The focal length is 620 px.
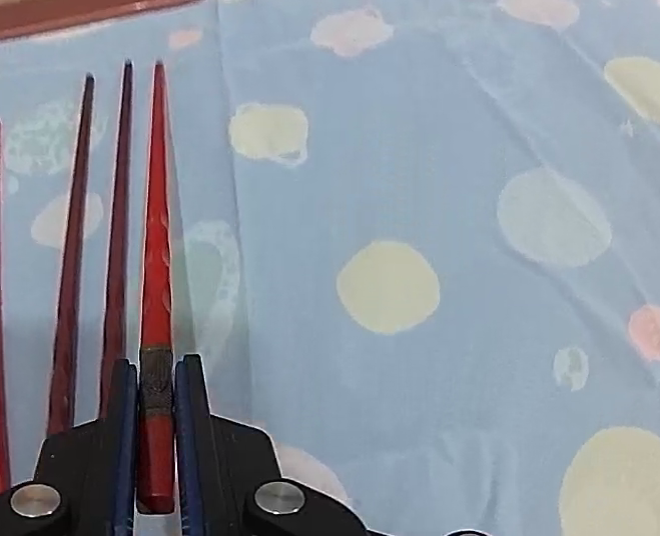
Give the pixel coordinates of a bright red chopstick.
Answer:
[154,213]

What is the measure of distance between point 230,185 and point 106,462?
0.543ft

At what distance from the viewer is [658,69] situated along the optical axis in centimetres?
28.0

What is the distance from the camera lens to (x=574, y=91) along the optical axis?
266 mm

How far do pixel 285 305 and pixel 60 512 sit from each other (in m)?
0.138

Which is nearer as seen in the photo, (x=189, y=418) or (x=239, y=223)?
(x=189, y=418)

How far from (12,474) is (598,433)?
0.177 m

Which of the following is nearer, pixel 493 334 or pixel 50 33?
pixel 493 334

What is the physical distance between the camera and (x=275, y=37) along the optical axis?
296 mm

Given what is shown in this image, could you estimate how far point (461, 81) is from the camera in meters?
0.270

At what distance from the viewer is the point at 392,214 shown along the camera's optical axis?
224mm

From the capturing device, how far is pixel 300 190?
23.2cm

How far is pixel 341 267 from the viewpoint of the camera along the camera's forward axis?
0.211 meters

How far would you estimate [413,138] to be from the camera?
0.247 meters

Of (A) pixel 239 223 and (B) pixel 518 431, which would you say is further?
(A) pixel 239 223

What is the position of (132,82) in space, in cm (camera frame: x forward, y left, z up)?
(27.9, 9.3, 9.0)

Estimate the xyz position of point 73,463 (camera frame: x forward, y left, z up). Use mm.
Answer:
(79, 35, -28)

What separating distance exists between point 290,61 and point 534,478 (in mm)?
210
